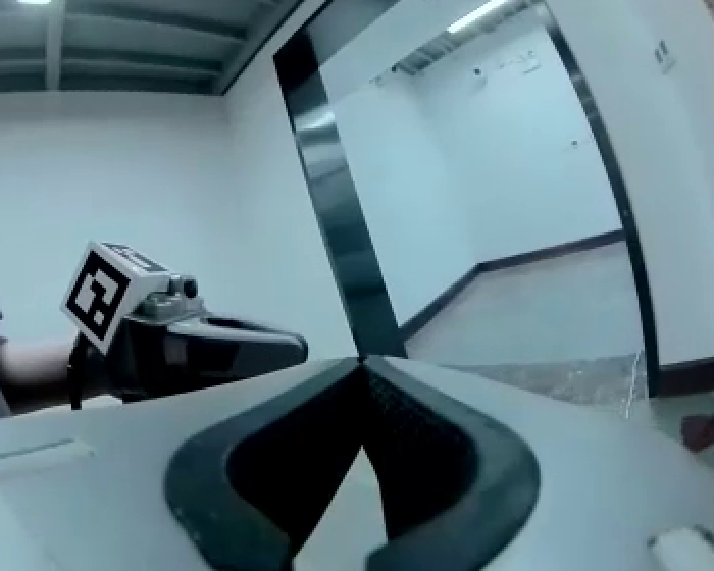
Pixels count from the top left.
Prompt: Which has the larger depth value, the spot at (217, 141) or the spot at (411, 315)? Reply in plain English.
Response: Out of the spot at (217, 141) and the spot at (411, 315), the one further from the camera is the spot at (411, 315).

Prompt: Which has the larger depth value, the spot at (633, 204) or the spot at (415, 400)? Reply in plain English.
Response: Out of the spot at (633, 204) and the spot at (415, 400), the one further from the camera is the spot at (633, 204).

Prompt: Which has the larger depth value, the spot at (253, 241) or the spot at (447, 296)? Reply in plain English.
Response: Out of the spot at (253, 241) and the spot at (447, 296), the one further from the camera is the spot at (447, 296).

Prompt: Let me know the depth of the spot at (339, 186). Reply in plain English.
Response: The range from the camera to the spot at (339, 186) is 2.23 m.

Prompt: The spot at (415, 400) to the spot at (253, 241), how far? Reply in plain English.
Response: Going straight from the spot at (415, 400) to the spot at (253, 241) covers 2.69 m.

